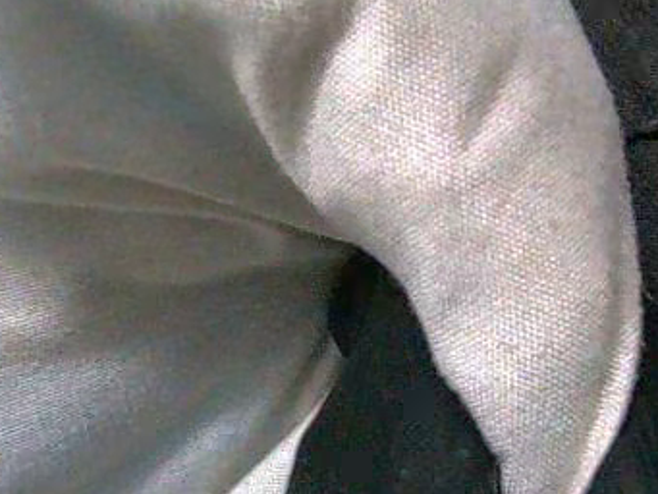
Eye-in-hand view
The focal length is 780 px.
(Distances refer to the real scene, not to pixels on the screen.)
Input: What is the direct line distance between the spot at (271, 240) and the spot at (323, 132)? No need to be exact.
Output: The actual distance between the spot at (271, 240) and the spot at (323, 132) is close to 3 cm.
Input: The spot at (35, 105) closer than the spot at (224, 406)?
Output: yes
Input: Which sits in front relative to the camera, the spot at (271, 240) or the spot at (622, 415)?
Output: Of the spot at (271, 240) and the spot at (622, 415), the camera is closer to the spot at (622, 415).
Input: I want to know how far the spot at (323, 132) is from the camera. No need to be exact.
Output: The z-distance from the camera to the spot at (323, 132) is 6 cm.
